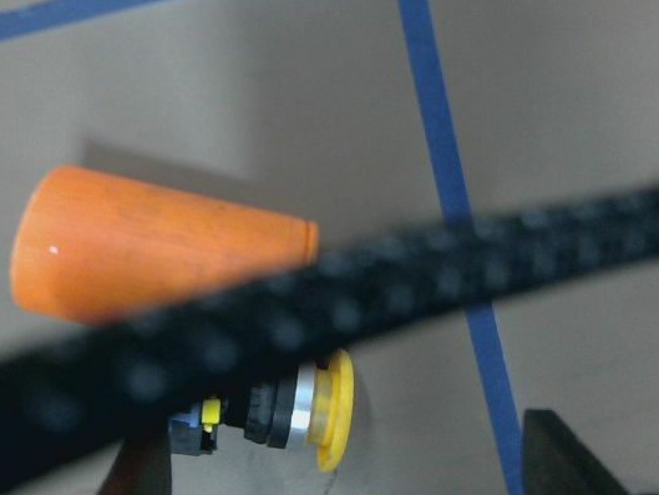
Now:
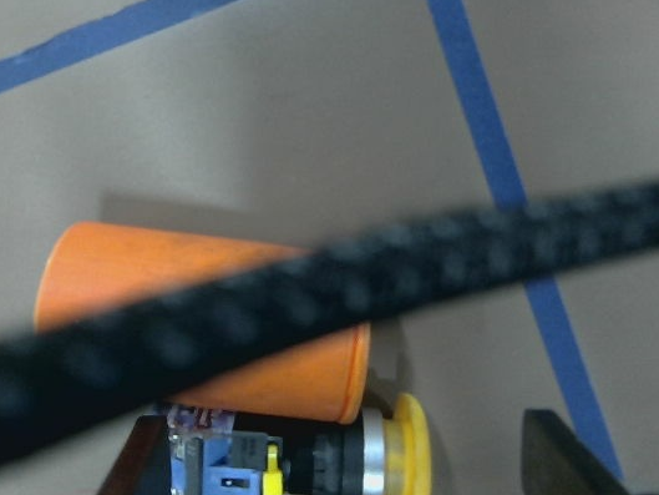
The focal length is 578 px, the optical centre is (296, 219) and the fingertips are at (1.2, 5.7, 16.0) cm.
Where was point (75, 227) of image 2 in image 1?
[59, 169]
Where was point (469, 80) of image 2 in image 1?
[427, 80]
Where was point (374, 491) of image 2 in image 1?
[300, 428]
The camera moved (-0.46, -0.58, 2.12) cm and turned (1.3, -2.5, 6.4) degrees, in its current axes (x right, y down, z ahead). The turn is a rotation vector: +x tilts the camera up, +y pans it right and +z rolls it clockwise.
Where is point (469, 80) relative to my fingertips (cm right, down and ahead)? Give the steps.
Same point in image 1: (427, 80)
Lens distortion: small
With the camera's turn undone = (427, 80) rotated by (-1.3, 2.5, -6.4) degrees = (437, 77)
Parallax in x = 437 - 469 = -32 px
Pixels from centre = 437 - 296 = 141 px
Depth = (focal length · move right - pixels from centre · move ahead) / parallax = (578 · (-0.46) - 141 · 2.12) / (-32) = (-265.88 - 298.92) / (-32) = -564.8 / (-32) = 17.6 cm
Right of the camera = (x - centre x) · depth / focal length = (469 - 296) · 17.6 / 578 = 5.3 cm
Down from the camera = (y - centre y) · depth / focal length = (80 - 219) · 17.6 / 578 = -4.2 cm
From the fingertips = (right, down, depth) - fingertips = (5.3, -4.2, 17.6) - (1.2, 5.7, 16.0) = (4.1, -9.9, 1.6) cm
Between the fingers? no
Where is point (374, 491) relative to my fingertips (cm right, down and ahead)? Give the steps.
Same point in image 1: (300, 428)
Lens distortion: small
With the camera's turn undone = (300, 428) rotated by (-1.3, 2.5, -6.4) degrees = (350, 440)
Parallax in y = 440 - 491 = -51 px
Pixels from centre = 440 - 219 = 221 px
Depth = (focal length · move down - pixels from centre · move ahead) / parallax = (578 · (-0.58) - 221 · 2.12) / (-51) = (-335.24 - 468.52) / (-51) = -803.76 / (-51) = 15.8 cm
Right of the camera = (x - centre x) · depth / focal length = (374 - 296) · 15.8 / 578 = 2.1 cm
Down from the camera = (y - centre y) · depth / focal length = (491 - 219) · 15.8 / 578 = 7.4 cm
From the fingertips = (right, down, depth) - fingertips = (2.1, 7.4, 15.8) - (1.2, 5.7, 16.0) = (0.9, 1.7, -0.2) cm
Between the fingers? maybe
